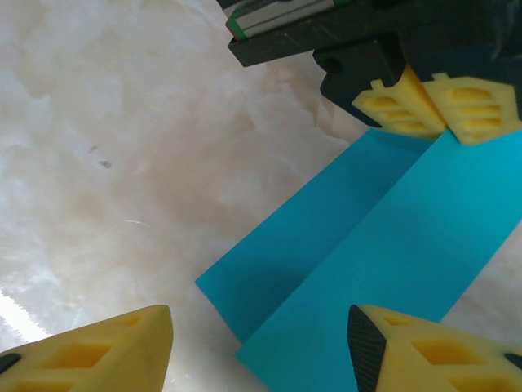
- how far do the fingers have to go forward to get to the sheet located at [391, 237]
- approximately 3.1 cm
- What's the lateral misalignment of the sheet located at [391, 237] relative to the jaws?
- 4.8 cm right
